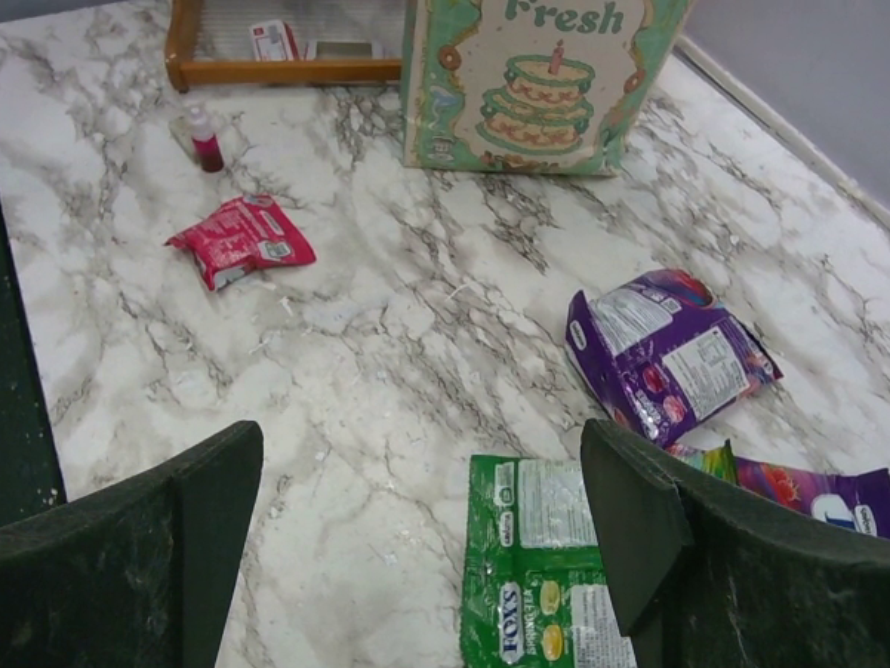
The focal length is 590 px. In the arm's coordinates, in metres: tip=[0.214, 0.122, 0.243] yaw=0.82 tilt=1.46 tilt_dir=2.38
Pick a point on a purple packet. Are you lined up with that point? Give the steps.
Purple packet: pixel (658, 348)
Where the gripper would land if lowered vertically: (405, 603)
Offset right in the image: about 0.169 m
Offset up in the image: about 0.155 m
Image right, in the arm's axes = (cos(yaw), sin(yaw)) = (cos(0.82), sin(0.82)) = (0.682, 0.731)
Image up, in the arm's axes = (-sin(yaw), cos(yaw)) = (-0.731, 0.682)
Move = offset right * image right + offset up * image up = 0.169 * (0.682, 0.731) + 0.155 * (-0.731, 0.682) = (0.002, 0.229) m
New position = tip + move = (0.214, 0.122) + (0.002, 0.229) = (0.216, 0.351) m
Length of the move = sqrt(0.002^2 + 0.229^2) = 0.229 m
Lined up (within 0.02 m)? 0.229 >= 0.02, so no
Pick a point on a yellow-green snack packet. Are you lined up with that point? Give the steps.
Yellow-green snack packet: pixel (539, 622)
Where the gripper would land if lowered vertically: (405, 603)
Offset right in the image: about 0.076 m
Offset up in the image: about -0.013 m
Image right, in the arm's axes = (cos(yaw), sin(yaw)) = (cos(0.82), sin(0.82)) = (0.682, 0.731)
Image up, in the arm's axes = (-sin(yaw), cos(yaw)) = (-0.731, 0.682)
Move = offset right * image right + offset up * image up = 0.076 * (0.682, 0.731) + (-0.013) * (-0.731, 0.682) = (0.061, 0.047) m
New position = tip + move = (0.214, 0.122) + (0.061, 0.047) = (0.275, 0.169) m
Length of the move = sqrt(0.061^2 + 0.047^2) = 0.077 m
Lined up (within 0.02 m)? 0.077 >= 0.02, so no
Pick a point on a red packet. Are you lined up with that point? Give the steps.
Red packet: pixel (246, 236)
Where the gripper would land if lowered vertically: (405, 603)
Offset right in the image: about -0.132 m
Offset up in the image: about 0.269 m
Image right, in the arm's axes = (cos(yaw), sin(yaw)) = (cos(0.82), sin(0.82)) = (0.682, 0.731)
Image up, in the arm's axes = (-sin(yaw), cos(yaw)) = (-0.731, 0.682)
Move = offset right * image right + offset up * image up = -0.132 * (0.682, 0.731) + 0.269 * (-0.731, 0.682) = (-0.287, 0.087) m
New position = tip + move = (0.214, 0.122) + (-0.287, 0.087) = (-0.073, 0.209) m
Length of the move = sqrt((-0.287)^2 + 0.087^2) = 0.300 m
Lined up (within 0.02 m)? 0.300 >= 0.02, so no
